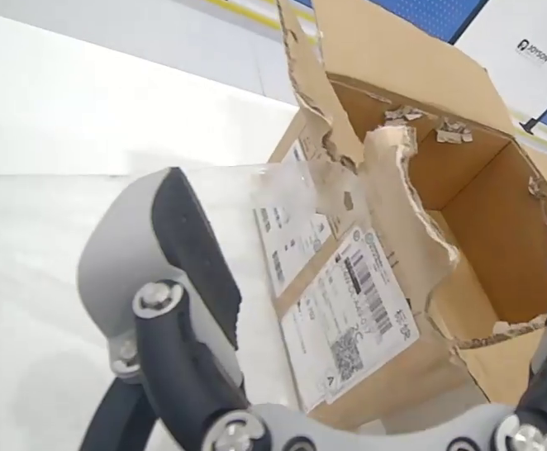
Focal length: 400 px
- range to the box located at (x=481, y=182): 48.9 cm
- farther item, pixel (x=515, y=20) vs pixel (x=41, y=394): pixel (x=515, y=20)
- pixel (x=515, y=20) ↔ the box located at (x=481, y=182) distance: 262.3 cm
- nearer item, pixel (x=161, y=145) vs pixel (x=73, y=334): pixel (x=73, y=334)
